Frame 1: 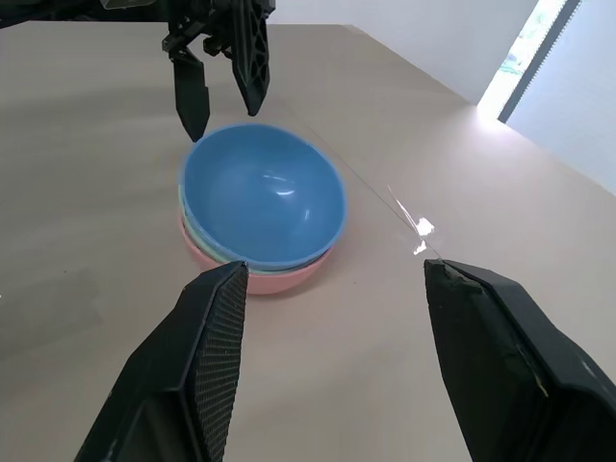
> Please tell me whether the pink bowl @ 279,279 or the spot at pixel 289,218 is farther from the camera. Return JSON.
{"estimate": "spot at pixel 289,218"}
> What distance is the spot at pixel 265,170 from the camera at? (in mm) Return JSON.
{"estimate_mm": 347}
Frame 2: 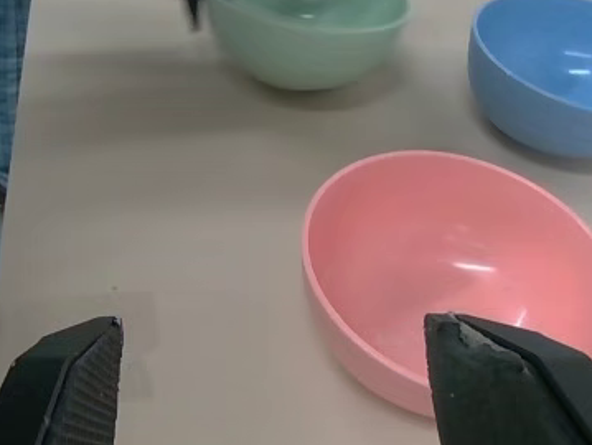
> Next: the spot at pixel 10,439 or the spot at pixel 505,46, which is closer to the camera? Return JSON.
{"estimate": "spot at pixel 10,439"}
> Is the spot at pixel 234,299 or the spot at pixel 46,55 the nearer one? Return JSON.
{"estimate": "spot at pixel 234,299"}
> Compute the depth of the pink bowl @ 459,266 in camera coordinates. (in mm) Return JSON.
{"estimate_mm": 328}
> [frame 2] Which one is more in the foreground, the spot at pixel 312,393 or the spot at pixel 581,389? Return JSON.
{"estimate": "spot at pixel 581,389"}
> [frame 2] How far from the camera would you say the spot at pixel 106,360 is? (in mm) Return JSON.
{"estimate_mm": 88}
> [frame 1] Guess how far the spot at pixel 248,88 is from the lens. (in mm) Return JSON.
{"estimate_mm": 281}
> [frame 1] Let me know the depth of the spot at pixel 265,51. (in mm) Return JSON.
{"estimate_mm": 282}
